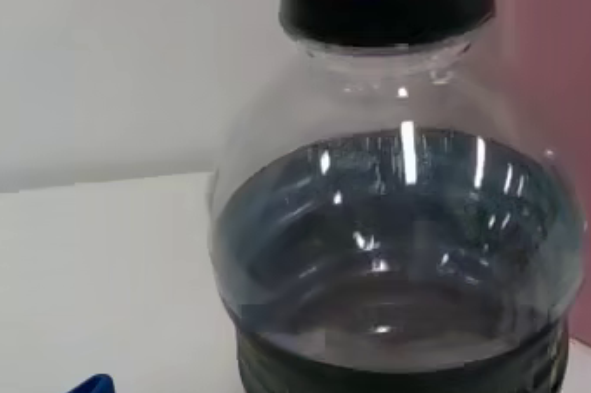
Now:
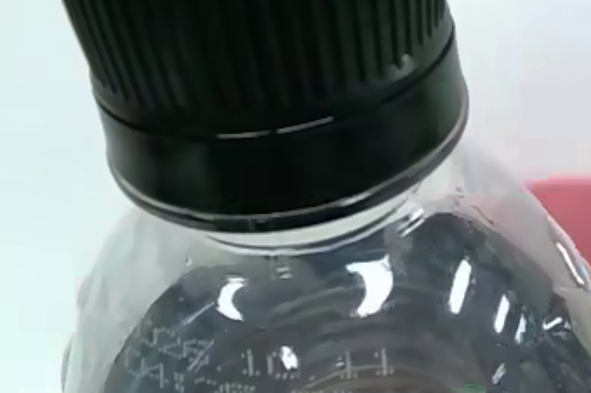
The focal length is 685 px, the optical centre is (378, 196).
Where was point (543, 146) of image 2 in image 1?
out of view
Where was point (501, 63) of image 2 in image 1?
out of view
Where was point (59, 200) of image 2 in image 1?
out of view
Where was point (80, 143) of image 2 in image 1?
out of view
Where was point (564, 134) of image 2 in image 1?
out of view
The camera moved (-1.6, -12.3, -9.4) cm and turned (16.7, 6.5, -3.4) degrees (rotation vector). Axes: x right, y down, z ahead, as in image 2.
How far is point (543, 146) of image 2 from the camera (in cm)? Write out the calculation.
Same point in image 1: out of view, so can't triangulate
Estimated depth ≈ 37.9 cm
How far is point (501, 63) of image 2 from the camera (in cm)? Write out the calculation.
Same point in image 1: out of view, so can't triangulate
Estimated depth ≈ 36.1 cm
